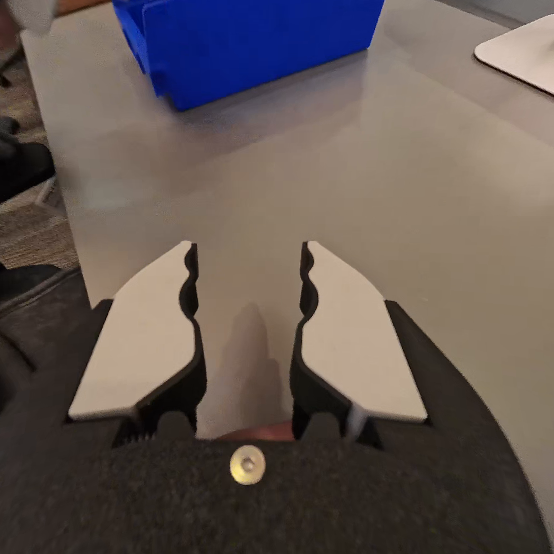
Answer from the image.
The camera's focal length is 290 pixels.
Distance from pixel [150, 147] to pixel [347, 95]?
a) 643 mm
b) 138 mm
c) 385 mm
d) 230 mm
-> d) 230 mm
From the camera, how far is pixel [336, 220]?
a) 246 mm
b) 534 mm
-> a) 246 mm
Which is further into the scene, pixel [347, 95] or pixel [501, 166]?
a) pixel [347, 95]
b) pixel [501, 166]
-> a) pixel [347, 95]
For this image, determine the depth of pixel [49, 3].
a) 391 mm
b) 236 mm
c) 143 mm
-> c) 143 mm
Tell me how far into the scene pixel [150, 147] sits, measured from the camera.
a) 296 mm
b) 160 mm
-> a) 296 mm
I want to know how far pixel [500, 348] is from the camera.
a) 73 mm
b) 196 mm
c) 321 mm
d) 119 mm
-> b) 196 mm
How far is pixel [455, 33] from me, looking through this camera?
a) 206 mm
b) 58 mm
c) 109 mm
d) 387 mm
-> d) 387 mm
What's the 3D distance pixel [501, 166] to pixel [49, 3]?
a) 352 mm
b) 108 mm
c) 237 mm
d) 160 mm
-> a) 352 mm
